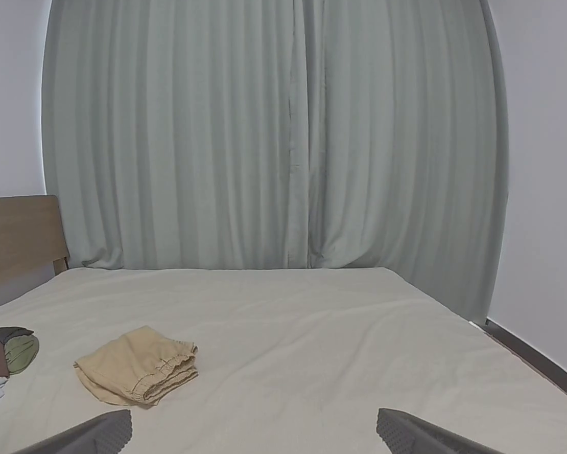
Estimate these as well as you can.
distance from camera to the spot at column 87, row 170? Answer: 1.30 m
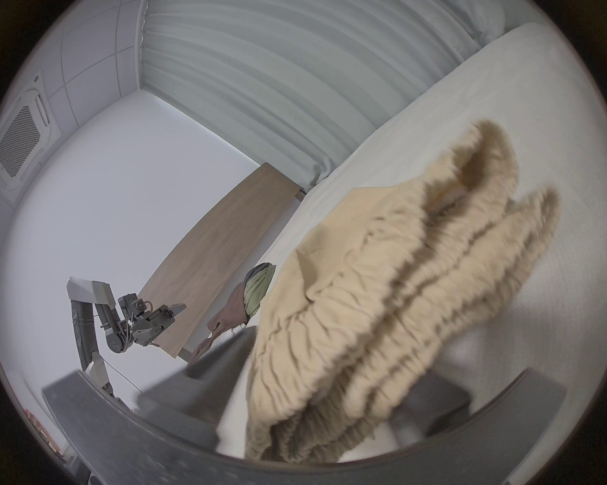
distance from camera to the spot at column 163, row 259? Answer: 0.84 m
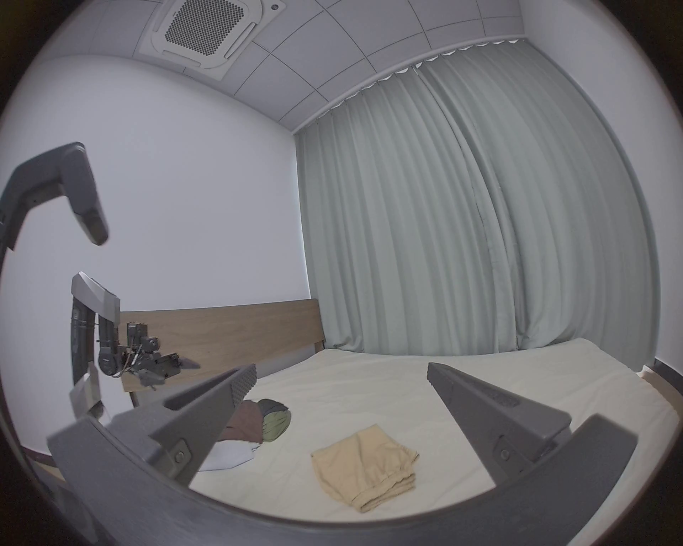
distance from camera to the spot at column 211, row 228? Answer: 1.09 m
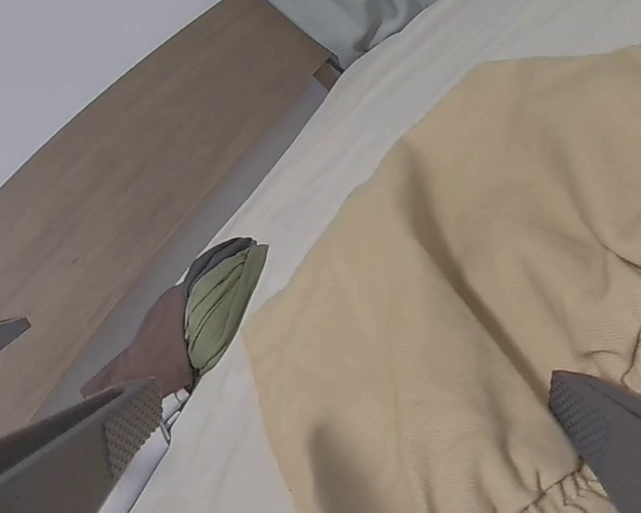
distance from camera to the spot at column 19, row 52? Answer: 0.93 m
